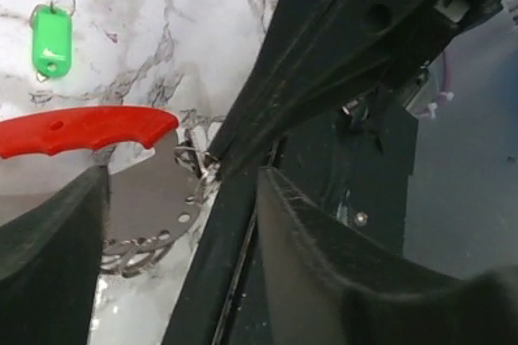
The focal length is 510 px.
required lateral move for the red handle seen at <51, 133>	left
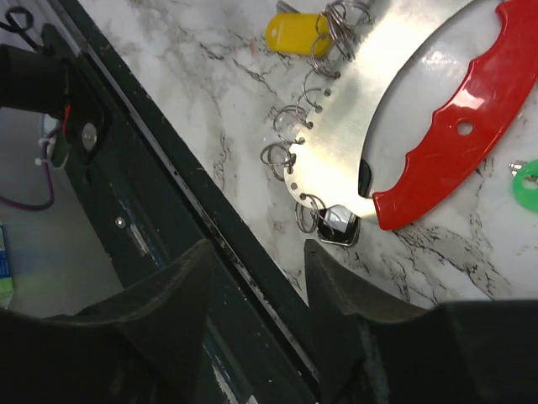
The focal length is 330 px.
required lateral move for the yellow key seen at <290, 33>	right
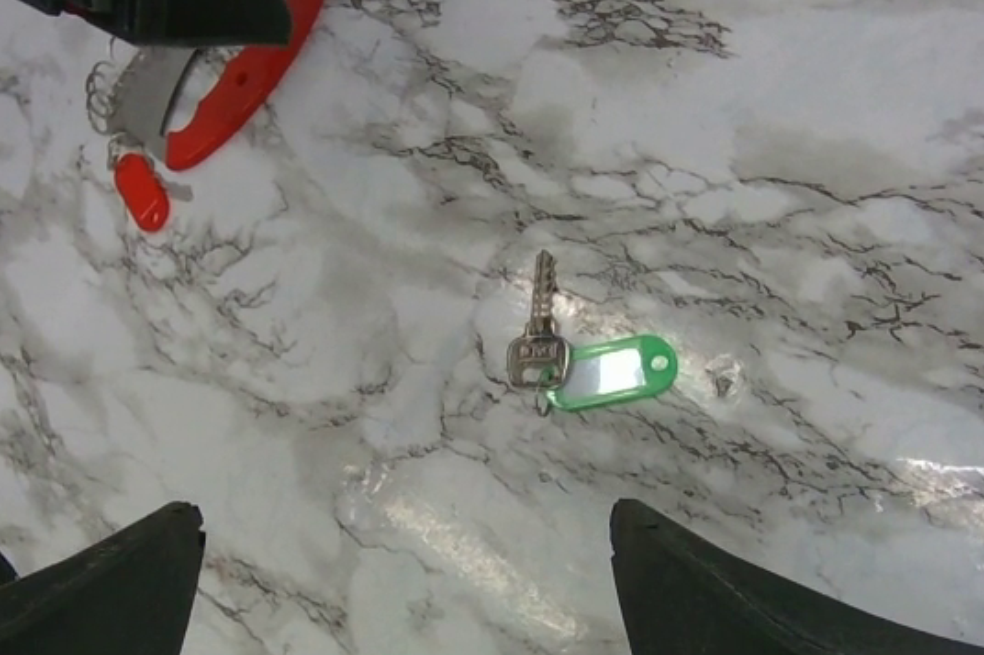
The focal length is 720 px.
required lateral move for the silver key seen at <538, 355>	right
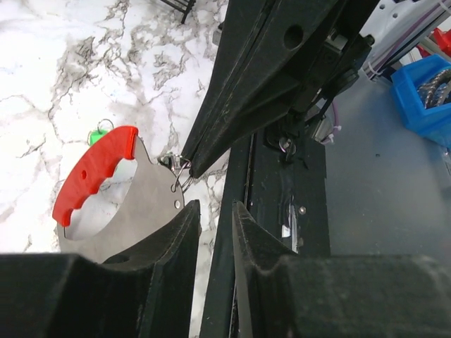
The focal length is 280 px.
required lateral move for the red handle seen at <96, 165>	left
